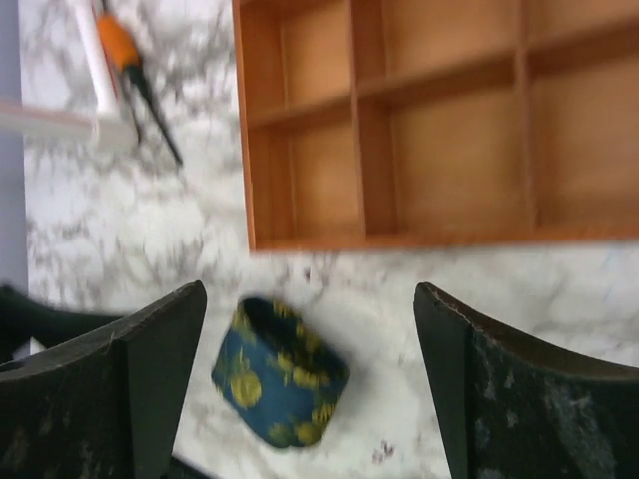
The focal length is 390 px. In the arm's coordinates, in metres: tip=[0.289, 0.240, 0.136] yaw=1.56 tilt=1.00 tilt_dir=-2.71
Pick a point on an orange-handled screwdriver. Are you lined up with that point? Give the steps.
Orange-handled screwdriver: at (118, 45)
Where the gripper would land if it went straight down: (421, 270)
Error right in the picture ~ -0.297 m
Error up in the picture ~ 0.219 m
Picture right, in the arm's axes = (cos(yaw), sin(yaw)) = (cos(1.56), sin(1.56)) = (0.011, 1.000)
Picture up, in the arm's axes = (-sin(yaw), cos(yaw)) = (-1.000, 0.011)
Move = error right * picture right + error up * picture up = -0.297 * (0.011, 1.000) + 0.219 * (-1.000, 0.011) = (-0.222, -0.295) m
Goal = tip + move = (0.289, 0.240) + (-0.222, -0.295) = (0.067, -0.055) m
Distance to move = sqrt((-0.222)**2 + (-0.295)**2) = 0.369 m
Lined up (within 0.02 m)? 0.369 >= 0.02, so no
